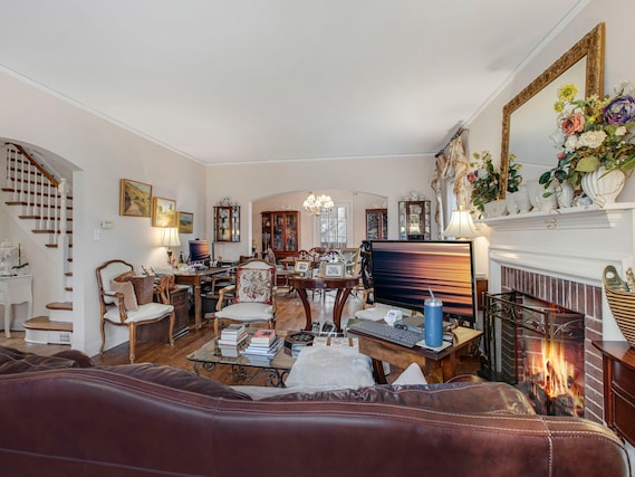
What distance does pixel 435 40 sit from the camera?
2272mm

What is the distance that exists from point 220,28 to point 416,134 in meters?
3.10

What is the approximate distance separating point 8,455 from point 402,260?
175cm

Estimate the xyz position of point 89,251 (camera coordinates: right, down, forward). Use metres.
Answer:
(-2.40, 0.14, 3.22)

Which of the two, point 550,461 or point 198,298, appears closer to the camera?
point 550,461

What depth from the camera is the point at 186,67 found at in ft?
8.27

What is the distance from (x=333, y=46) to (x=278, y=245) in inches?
285

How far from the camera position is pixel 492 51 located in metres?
2.44

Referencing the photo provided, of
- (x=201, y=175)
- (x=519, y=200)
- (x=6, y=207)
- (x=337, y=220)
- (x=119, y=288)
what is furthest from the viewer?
(x=337, y=220)

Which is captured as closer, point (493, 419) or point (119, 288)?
point (493, 419)

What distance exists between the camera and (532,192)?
2.13 metres

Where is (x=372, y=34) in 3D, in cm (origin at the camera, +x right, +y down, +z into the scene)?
(37, -139, 217)

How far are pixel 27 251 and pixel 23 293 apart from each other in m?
0.57

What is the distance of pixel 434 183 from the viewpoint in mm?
5216

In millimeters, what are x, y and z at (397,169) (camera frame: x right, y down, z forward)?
(1382, -1199, 5547)

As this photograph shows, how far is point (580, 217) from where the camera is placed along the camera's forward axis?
1.72m

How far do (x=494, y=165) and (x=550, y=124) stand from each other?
95 cm

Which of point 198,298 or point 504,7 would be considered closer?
point 504,7

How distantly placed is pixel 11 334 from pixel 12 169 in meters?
2.24

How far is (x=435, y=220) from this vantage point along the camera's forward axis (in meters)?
5.30

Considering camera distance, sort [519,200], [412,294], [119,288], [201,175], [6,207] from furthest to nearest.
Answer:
[201,175] → [6,207] → [119,288] → [519,200] → [412,294]

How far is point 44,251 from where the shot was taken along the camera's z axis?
164 inches

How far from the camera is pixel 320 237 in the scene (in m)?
9.61
